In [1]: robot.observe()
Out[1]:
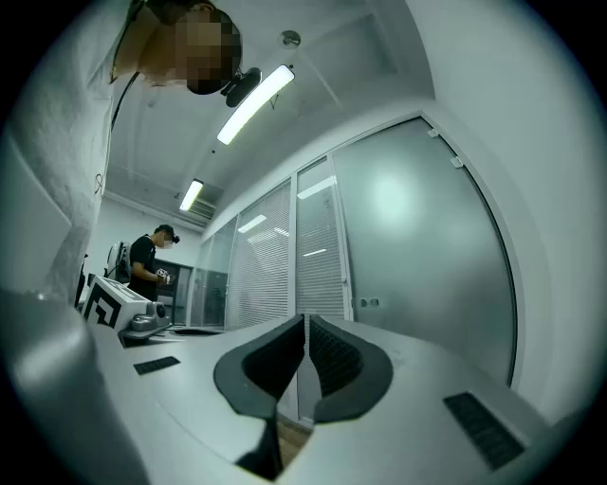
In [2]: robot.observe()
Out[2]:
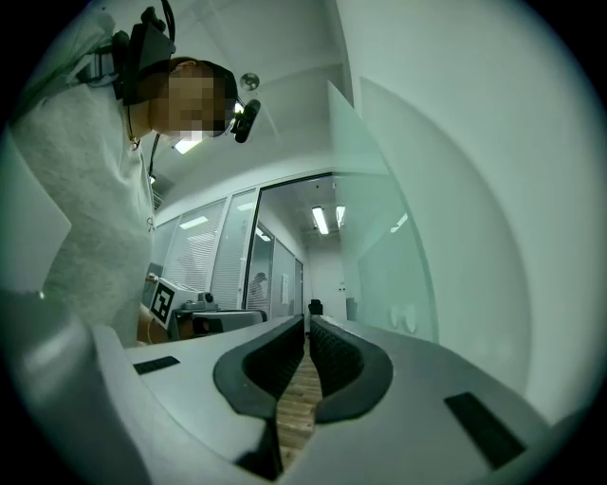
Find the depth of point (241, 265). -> Around 1.221 meters.
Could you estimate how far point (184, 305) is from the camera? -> Around 0.339 meters.
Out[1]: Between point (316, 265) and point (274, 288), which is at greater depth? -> Point (274, 288).
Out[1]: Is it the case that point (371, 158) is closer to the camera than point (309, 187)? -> Yep.
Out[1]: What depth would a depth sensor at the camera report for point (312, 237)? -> Around 1.069 meters.
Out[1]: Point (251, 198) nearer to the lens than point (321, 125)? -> Nope.
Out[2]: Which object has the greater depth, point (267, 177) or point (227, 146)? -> Point (227, 146).
